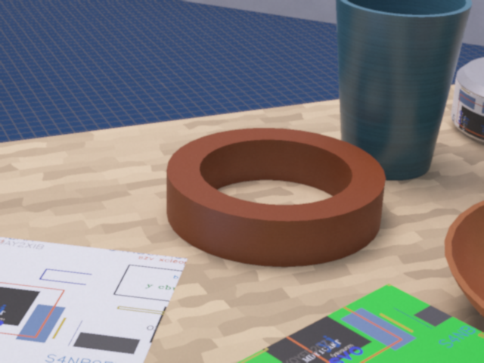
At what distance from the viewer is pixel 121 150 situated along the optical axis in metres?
0.584

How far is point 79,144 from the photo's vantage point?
590mm

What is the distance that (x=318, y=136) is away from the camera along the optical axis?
0.551 metres

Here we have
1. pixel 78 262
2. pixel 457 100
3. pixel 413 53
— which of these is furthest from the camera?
pixel 457 100

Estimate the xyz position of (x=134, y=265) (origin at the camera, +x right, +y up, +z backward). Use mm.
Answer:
(-49, -38, -469)

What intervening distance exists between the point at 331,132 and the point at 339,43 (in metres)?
0.085

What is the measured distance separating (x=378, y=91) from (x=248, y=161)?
0.255 ft

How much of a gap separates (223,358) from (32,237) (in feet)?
0.429

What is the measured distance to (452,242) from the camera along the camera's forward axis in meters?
0.438

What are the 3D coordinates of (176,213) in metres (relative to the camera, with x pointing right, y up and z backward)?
(-0.031, -0.015, -0.493)

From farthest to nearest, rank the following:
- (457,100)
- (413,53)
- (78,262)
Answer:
(457,100) → (413,53) → (78,262)

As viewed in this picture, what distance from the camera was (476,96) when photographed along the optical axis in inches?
23.62

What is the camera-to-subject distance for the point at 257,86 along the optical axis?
2715mm

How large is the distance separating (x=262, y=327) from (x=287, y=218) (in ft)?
0.191

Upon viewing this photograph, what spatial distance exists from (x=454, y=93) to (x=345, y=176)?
138mm

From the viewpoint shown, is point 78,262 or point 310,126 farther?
point 310,126

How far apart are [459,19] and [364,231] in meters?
0.123

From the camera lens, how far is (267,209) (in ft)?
1.550

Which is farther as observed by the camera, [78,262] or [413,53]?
[413,53]

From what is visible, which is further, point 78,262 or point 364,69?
point 364,69

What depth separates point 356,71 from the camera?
0.538 metres

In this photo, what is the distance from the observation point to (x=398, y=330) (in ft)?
0.970

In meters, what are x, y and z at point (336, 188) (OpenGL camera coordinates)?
(0.049, -0.004, -0.537)
